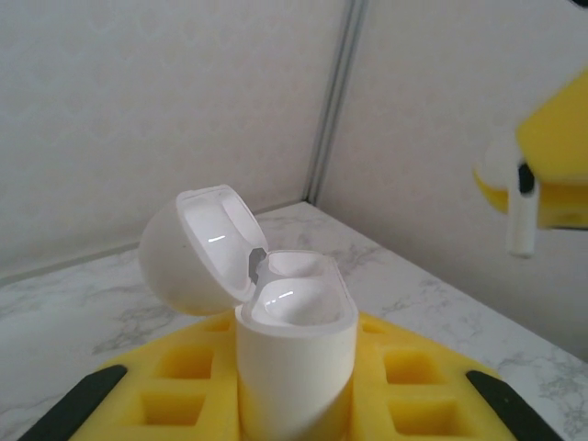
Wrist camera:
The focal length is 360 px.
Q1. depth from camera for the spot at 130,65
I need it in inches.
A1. 18.9

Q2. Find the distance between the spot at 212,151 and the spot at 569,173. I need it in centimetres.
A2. 62.6

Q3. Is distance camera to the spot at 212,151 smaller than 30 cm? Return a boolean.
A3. False

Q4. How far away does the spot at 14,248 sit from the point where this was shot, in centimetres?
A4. 48.7

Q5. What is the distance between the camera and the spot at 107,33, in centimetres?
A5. 44.4

